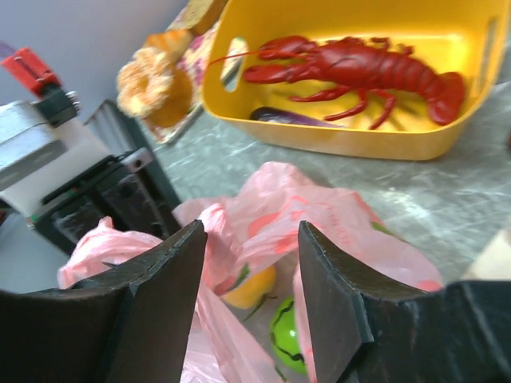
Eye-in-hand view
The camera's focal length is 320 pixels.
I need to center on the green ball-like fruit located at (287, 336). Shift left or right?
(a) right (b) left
a
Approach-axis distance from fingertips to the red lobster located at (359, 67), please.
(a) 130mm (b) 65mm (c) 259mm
c
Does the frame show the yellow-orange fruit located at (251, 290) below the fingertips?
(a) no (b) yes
b
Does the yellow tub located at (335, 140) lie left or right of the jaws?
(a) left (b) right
b
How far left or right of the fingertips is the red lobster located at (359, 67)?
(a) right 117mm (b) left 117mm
a
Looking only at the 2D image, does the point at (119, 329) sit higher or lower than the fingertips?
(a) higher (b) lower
b
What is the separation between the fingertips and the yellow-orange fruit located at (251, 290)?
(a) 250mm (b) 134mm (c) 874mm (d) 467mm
a
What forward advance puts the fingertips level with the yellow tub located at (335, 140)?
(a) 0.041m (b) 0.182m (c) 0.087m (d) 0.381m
b
